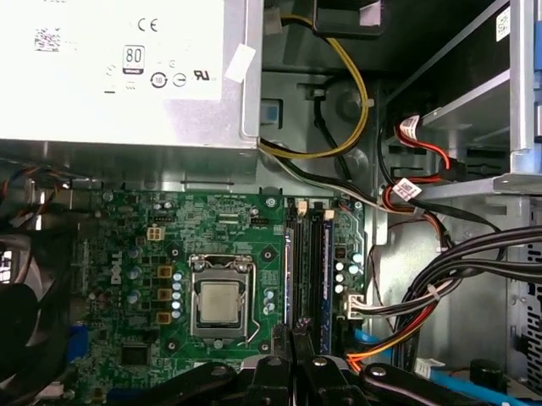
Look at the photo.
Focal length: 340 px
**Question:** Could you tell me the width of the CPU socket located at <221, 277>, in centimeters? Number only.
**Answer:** 4.6

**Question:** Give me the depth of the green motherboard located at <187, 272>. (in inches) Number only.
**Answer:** 10.7

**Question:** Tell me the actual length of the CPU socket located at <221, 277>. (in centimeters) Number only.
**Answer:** 6.7

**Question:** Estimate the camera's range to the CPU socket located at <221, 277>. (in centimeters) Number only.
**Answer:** 26.8

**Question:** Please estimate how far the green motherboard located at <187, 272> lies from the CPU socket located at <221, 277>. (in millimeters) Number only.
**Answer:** 28

